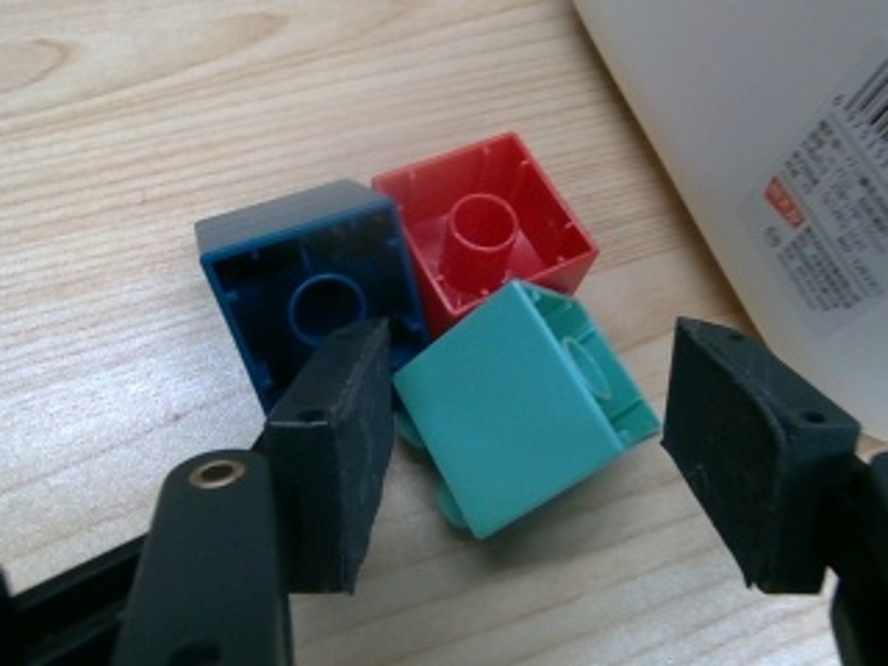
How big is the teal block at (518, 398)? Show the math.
Real span ≈ 3.3 cm
Opposite edges: (430, 455), (605, 343)
Apparent span = √((605 − 430)² + (455 − 343)²) = 208 px
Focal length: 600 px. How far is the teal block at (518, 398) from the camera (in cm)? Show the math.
Depth = focal length × real span / apparent span = 600 × 3.3 / 208 = 9.5 cm
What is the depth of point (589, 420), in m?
0.09
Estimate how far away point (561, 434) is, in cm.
8.9
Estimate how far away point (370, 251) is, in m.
0.10
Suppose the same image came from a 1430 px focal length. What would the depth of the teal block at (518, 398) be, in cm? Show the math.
Depth = focal length × real span / apparent span = 1430 × 3.3 / 208 = 22.7 cm
